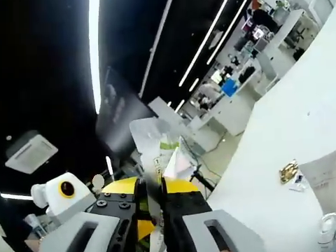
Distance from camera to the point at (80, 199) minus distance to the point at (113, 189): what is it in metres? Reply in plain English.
About 0.08 metres further away.
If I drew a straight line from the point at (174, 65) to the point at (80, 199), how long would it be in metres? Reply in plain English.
Roughly 4.57 metres.
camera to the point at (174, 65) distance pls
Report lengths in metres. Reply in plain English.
4.29 metres from the camera.
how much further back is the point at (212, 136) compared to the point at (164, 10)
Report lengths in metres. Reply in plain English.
Roughly 1.61 metres.
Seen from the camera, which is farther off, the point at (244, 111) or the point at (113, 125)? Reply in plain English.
The point at (244, 111) is the more distant one.
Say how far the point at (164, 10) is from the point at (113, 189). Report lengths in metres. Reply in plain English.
3.01 metres or so.
